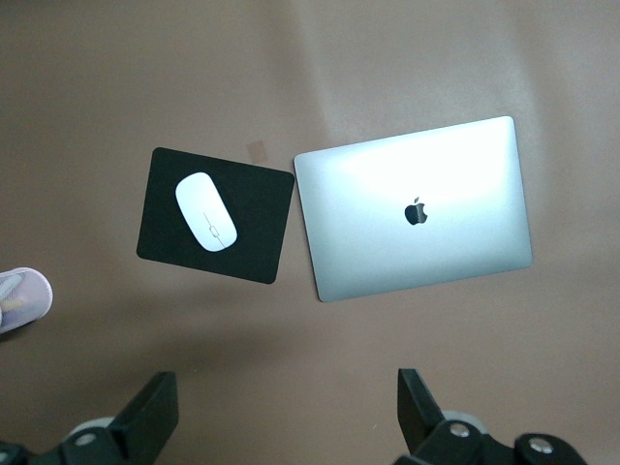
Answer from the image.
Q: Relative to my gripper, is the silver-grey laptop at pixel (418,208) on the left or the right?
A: Hmm, right.
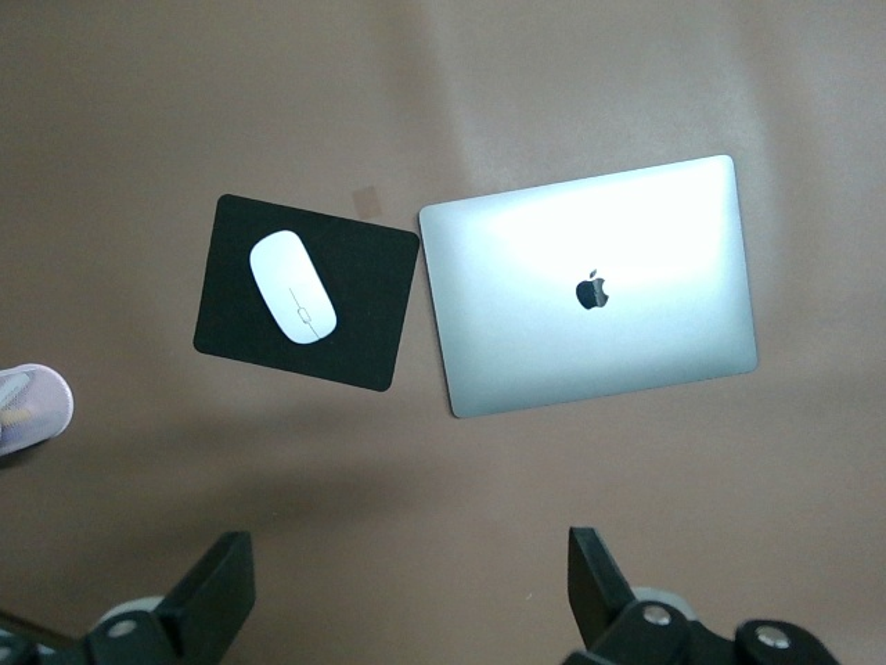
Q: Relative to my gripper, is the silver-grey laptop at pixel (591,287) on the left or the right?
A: Hmm, right.
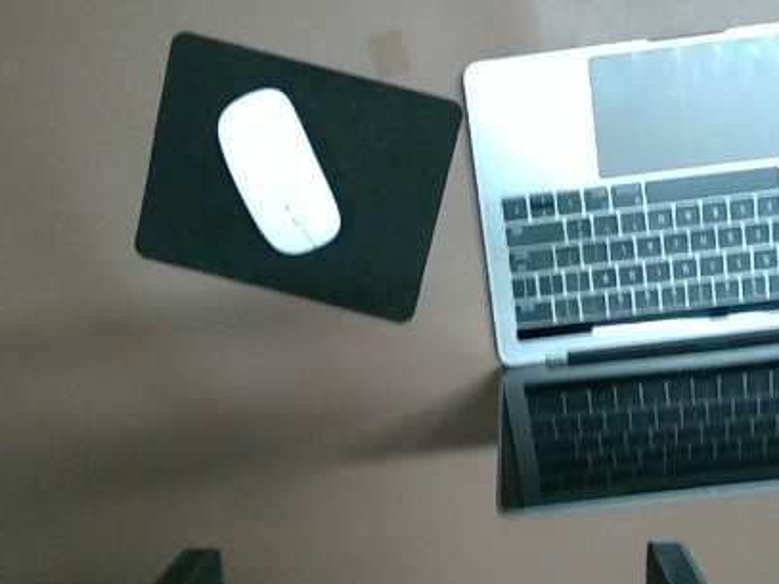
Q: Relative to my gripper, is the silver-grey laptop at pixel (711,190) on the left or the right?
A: Hmm, right.
